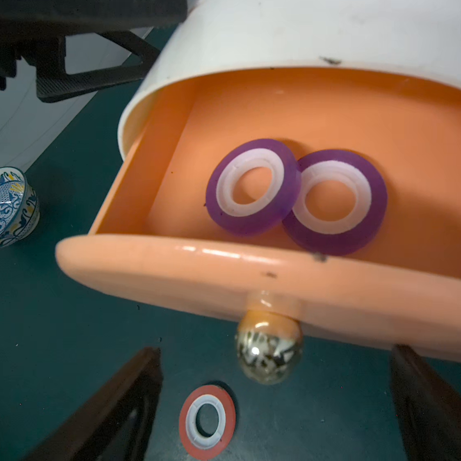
**Tell me how far into the scene the purple tape roll at [250, 219] sits, measured from the camera. Answer in cm. Round it. Just the number.**
13

**The purple tape roll at [250, 219] width? Answer in cm. Round it. Just the number.**
5

